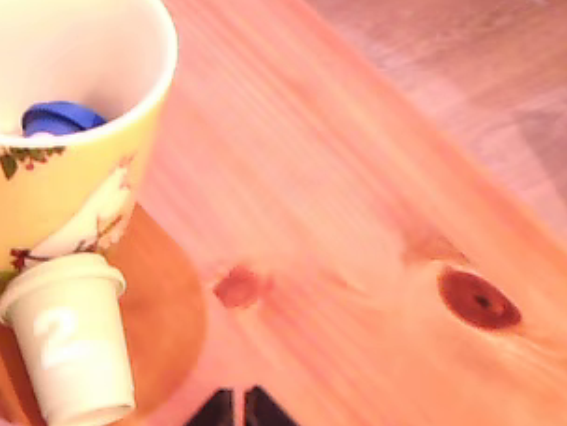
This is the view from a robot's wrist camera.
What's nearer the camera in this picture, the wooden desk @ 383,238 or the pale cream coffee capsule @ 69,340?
the pale cream coffee capsule
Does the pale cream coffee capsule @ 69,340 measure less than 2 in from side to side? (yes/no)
yes
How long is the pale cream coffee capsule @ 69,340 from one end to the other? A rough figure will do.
2 in
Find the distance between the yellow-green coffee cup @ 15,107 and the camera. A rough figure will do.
11 in
